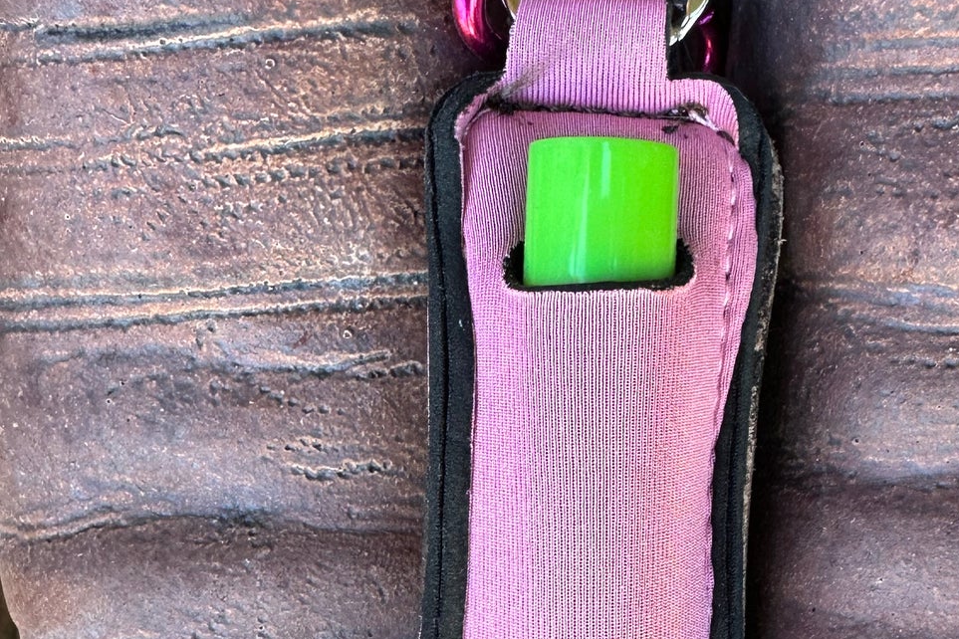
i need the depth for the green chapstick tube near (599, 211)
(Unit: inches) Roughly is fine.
Its depth is about 11 inches.

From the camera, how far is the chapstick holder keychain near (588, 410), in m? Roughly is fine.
The depth is 0.27 metres.

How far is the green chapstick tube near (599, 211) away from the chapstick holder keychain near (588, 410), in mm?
roughly 21 millimetres

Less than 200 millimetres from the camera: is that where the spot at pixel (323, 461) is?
nope

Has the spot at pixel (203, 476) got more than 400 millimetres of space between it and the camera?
nope

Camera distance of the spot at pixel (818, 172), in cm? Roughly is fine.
Estimated at 29 centimetres.

